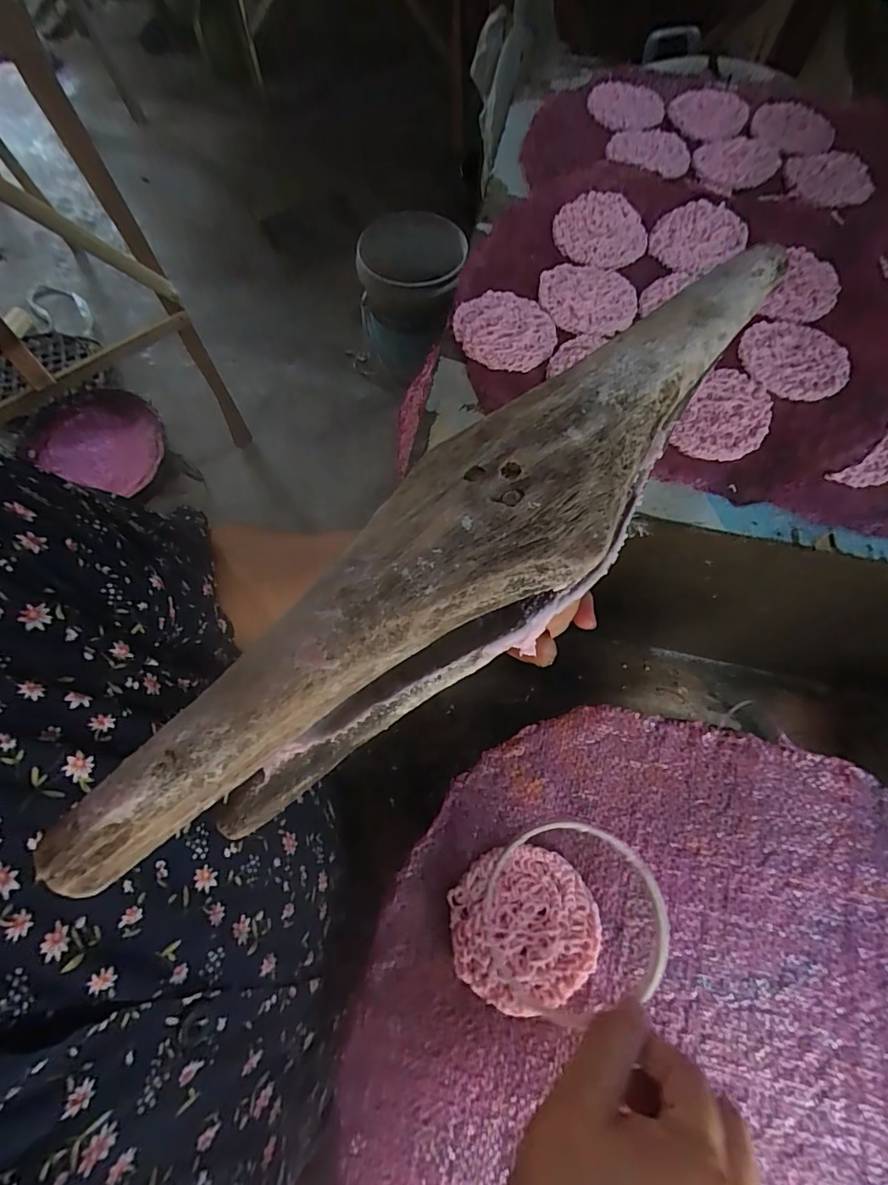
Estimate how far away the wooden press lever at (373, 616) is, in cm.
16.5
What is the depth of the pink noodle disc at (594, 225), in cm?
44.1
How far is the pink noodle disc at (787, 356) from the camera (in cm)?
37.8
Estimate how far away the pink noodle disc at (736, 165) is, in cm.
48.1
